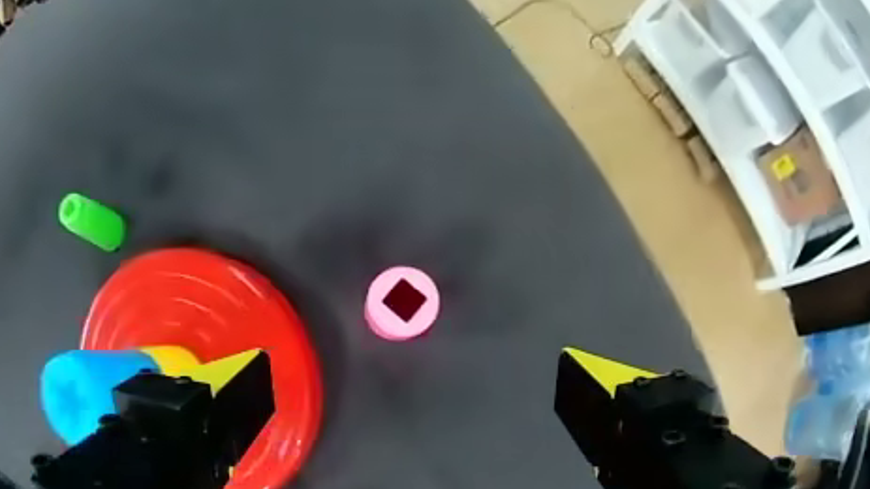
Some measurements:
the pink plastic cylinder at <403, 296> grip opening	1.4 in
